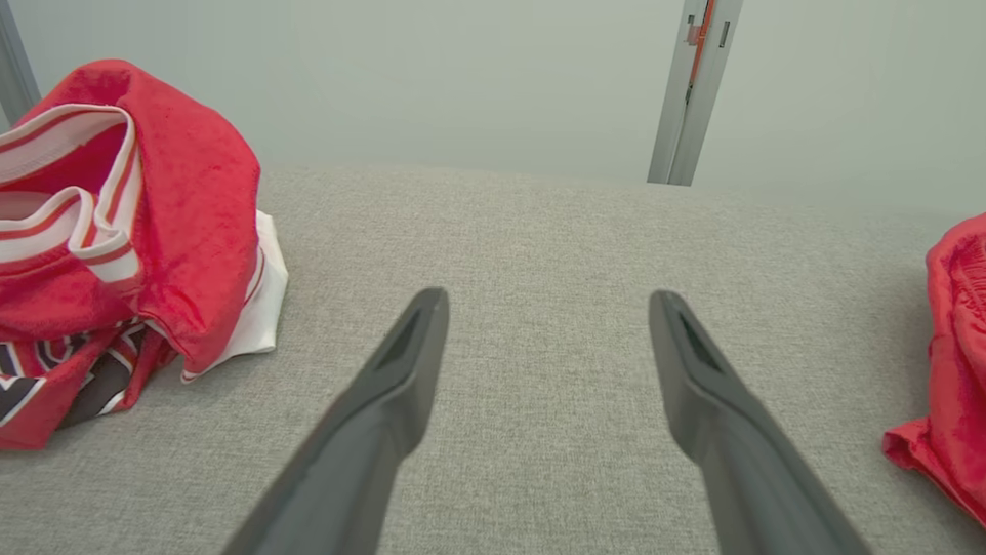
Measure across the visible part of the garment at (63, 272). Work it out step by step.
Physical size: about 13.6 cm
Edges: (5, 134), (121, 409)
Apparent size = sqrt((121 - 5)^2 + (409 - 134)^2) = 298 px
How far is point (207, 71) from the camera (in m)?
0.731
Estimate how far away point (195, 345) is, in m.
0.213
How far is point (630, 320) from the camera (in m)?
0.295
